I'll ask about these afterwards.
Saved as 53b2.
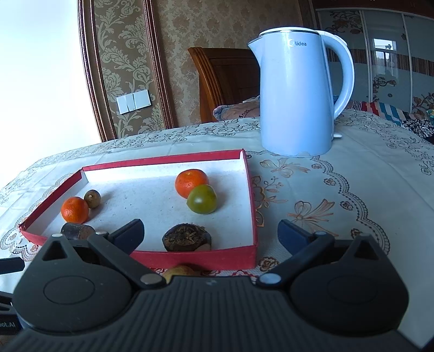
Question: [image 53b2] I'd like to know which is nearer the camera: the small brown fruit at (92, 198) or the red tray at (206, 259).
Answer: the red tray

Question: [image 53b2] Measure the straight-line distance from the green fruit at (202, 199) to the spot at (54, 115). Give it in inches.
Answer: 37.5 inches

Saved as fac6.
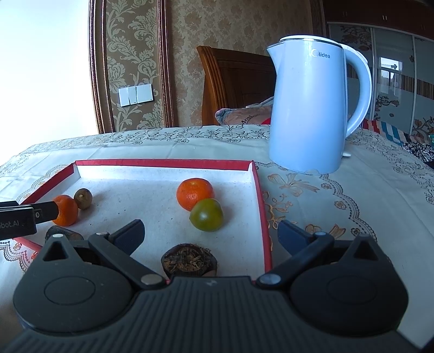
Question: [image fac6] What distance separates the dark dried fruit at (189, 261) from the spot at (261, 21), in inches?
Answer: 73.7 inches

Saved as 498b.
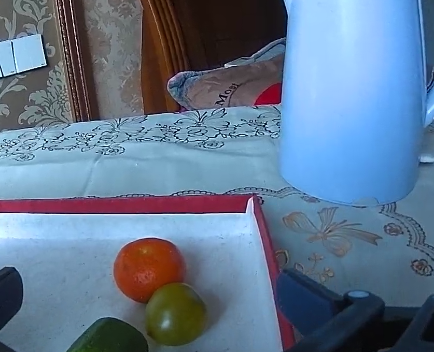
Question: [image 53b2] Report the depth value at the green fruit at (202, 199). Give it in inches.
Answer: 8.8 inches

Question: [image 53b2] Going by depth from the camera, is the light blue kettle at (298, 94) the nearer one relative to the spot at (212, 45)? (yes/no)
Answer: yes

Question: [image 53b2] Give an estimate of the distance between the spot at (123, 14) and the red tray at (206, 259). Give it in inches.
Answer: 45.4 inches

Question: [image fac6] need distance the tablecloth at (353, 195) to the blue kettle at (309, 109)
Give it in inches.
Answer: 6.0 inches

